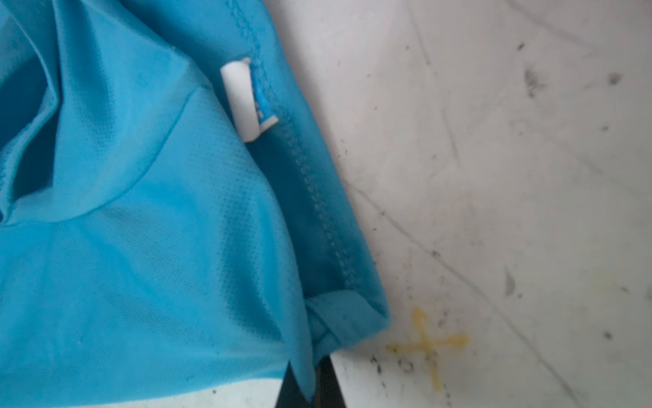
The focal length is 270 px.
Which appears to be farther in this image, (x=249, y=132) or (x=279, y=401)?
(x=249, y=132)

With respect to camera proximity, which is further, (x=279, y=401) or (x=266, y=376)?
(x=266, y=376)

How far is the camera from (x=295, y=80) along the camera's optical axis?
0.306ft

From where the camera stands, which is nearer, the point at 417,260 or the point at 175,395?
the point at 417,260

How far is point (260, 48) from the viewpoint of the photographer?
92 mm

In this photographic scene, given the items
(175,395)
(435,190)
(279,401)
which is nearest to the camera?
(279,401)

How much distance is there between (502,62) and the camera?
0.267ft

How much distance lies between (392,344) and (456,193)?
0.053m

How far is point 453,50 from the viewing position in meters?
0.084

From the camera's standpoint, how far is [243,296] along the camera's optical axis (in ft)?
0.321

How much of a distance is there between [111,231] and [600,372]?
0.175 m

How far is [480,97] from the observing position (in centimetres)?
8.4

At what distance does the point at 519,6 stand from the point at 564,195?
51 millimetres

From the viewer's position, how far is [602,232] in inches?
3.09

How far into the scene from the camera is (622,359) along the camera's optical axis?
8.0 cm

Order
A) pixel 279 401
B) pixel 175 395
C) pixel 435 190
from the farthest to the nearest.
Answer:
pixel 175 395 → pixel 435 190 → pixel 279 401

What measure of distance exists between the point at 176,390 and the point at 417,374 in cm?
10.4

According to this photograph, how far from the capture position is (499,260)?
86mm

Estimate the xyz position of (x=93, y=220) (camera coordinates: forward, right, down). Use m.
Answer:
(0.114, -0.103, 0.007)

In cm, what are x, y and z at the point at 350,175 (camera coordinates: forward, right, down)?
(9.6, 0.8, -0.9)

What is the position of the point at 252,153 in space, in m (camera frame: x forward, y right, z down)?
(0.096, -0.027, -0.017)

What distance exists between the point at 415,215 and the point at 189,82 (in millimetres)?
86

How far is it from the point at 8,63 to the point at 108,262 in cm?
8.5
